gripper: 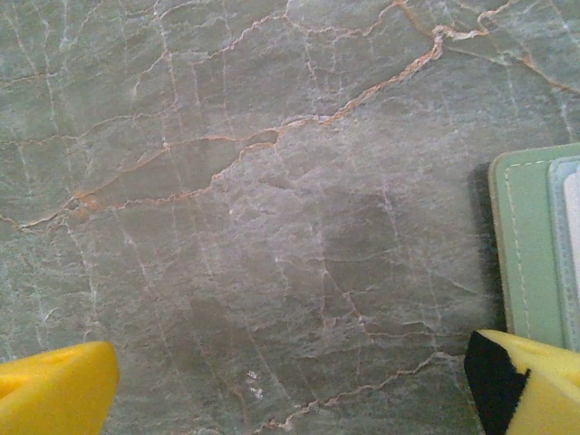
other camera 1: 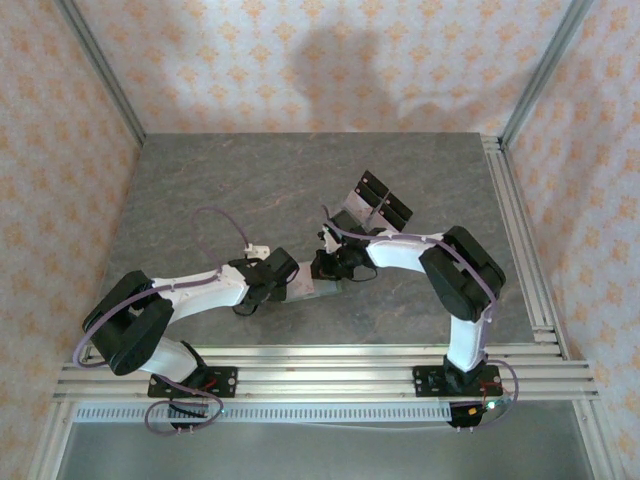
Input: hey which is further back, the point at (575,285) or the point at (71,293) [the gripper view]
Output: The point at (71,293).
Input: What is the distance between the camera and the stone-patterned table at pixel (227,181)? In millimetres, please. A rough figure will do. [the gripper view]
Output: 112 millimeters.
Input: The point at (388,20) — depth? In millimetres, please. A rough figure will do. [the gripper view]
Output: 104 millimeters.
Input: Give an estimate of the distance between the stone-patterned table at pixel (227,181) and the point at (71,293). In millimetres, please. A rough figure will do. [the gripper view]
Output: 67 millimeters.
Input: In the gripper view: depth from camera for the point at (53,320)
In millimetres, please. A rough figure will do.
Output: 123 millimeters.
